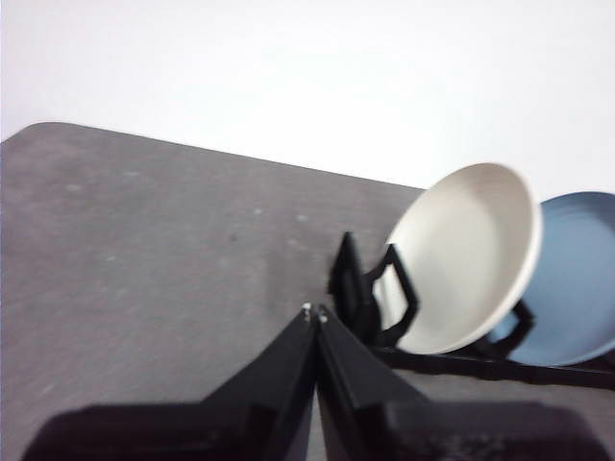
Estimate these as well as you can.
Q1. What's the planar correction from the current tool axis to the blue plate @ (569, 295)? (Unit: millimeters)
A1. 262mm to the right and 149mm down

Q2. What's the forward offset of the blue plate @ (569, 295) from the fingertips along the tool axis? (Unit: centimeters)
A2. ~28.6cm

